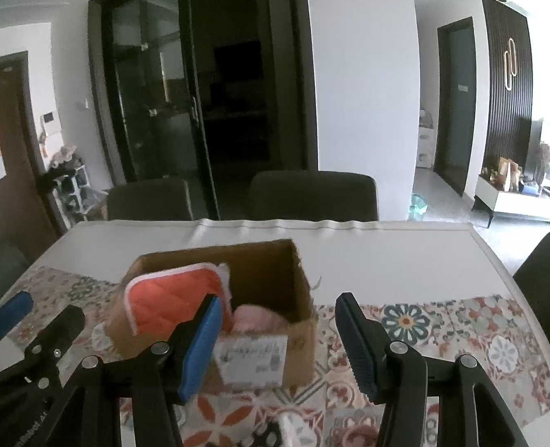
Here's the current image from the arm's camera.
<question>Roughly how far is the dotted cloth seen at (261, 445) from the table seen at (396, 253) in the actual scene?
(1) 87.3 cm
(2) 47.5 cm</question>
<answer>2</answer>
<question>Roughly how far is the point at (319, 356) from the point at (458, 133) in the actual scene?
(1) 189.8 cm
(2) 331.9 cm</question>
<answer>2</answer>
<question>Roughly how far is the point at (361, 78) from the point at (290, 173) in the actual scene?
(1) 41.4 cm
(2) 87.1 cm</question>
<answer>2</answer>
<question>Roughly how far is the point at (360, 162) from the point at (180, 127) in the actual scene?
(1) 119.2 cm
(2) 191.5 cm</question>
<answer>1</answer>
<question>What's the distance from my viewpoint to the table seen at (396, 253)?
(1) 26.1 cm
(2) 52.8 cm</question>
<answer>2</answer>
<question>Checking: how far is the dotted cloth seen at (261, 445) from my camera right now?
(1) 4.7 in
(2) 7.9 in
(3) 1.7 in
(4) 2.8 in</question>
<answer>2</answer>
